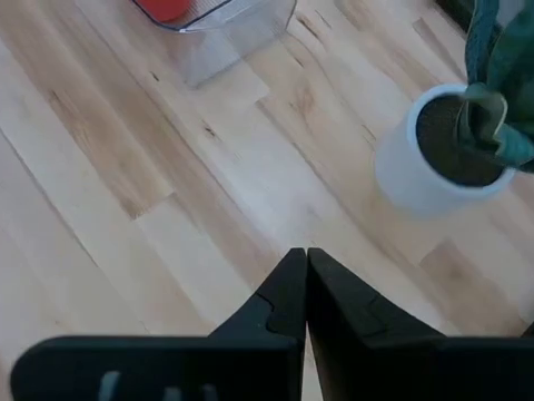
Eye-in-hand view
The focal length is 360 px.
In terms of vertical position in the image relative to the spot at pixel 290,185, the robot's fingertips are further down.
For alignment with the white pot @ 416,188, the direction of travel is right.
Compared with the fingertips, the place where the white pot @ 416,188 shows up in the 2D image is higher.
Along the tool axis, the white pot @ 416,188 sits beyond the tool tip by 18 centimetres.
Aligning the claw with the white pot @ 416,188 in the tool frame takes 11 centimetres right and 4 centimetres down.
